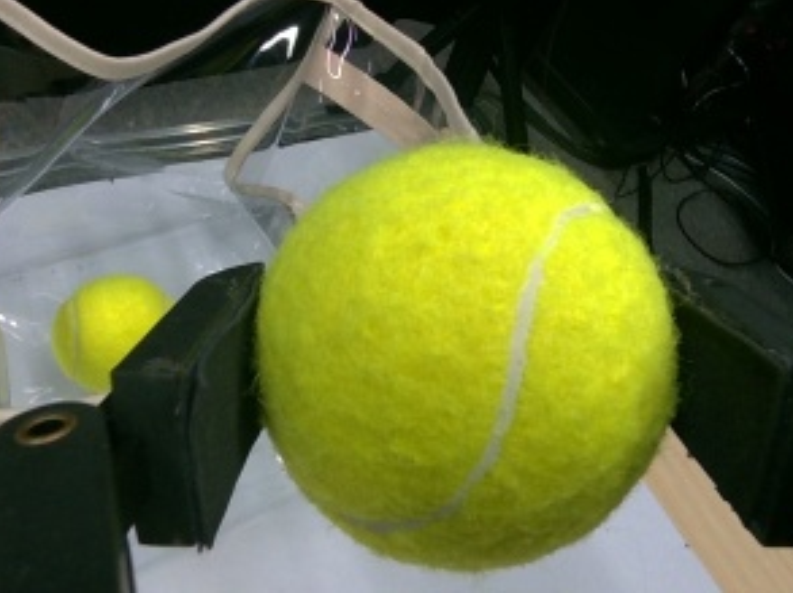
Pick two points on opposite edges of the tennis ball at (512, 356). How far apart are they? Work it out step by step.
True size ≈ 5.8 cm
Edge pixels: (258, 356), (675, 356)
Size in the image = 675 - 258 = 417 px
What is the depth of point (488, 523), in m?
0.073
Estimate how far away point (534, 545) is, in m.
0.077
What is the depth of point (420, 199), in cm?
7.7
